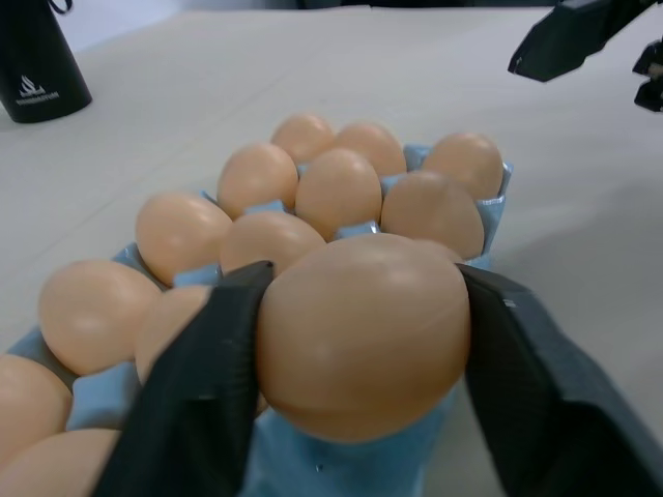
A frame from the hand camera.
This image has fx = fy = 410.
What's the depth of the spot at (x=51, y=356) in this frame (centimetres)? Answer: 13.9 centimetres
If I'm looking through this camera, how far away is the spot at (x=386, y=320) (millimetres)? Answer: 73 millimetres
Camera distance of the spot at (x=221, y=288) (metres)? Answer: 0.081 metres
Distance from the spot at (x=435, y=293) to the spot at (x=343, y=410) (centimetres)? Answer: 2.7 centimetres
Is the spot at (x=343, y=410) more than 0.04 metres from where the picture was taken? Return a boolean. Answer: true
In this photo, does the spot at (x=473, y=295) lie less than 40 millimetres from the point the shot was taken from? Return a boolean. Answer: false
